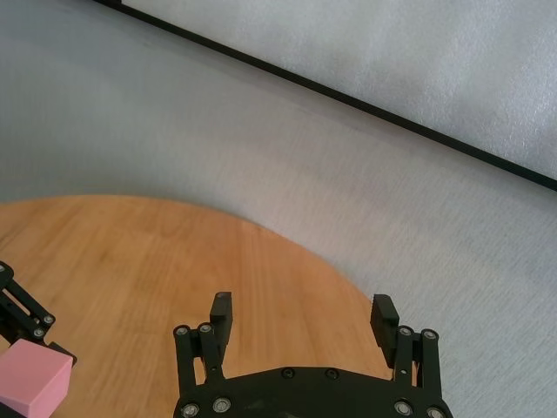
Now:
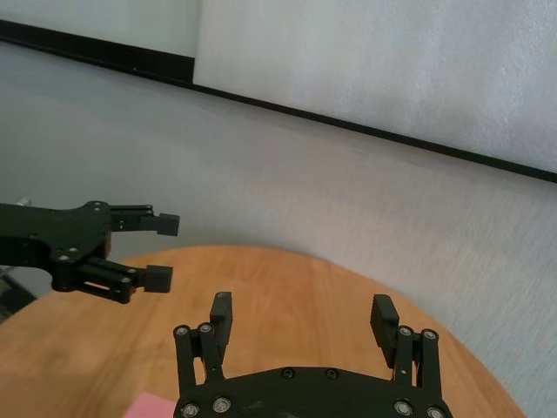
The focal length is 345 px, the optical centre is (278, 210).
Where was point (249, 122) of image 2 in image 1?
[186, 61]
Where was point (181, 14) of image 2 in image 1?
out of view
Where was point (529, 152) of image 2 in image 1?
[467, 129]
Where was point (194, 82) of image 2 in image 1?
[123, 1]
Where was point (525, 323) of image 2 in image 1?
[437, 295]
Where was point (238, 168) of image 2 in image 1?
[168, 113]
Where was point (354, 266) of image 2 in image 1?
[285, 231]
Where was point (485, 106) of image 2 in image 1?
[434, 76]
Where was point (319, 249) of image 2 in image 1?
[250, 211]
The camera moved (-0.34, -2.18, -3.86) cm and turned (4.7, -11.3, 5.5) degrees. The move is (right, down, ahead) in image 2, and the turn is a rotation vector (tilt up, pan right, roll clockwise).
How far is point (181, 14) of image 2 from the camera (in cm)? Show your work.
Match in image 1: out of view, so can't triangulate
Estimated depth ~ 63.7 cm
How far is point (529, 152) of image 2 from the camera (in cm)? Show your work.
Match in image 1: (467, 129)
Lens distortion: small
With the camera's turn undone = (467, 129) rotated by (-4.7, 11.3, -5.5) degrees = (553, 126)
Disparity in y = 126 - 152 = -26 px
Pixels from centre = 126 - 210 = -84 px
Depth = (focal length * move down - pixels from centre * move ahead) / disparity = (345 * (-2.18) - (-84) * (-3.86)) / (-26) = (-752.1 - 324.24) / (-26) = -1076.34 / (-26) = 41.4 cm
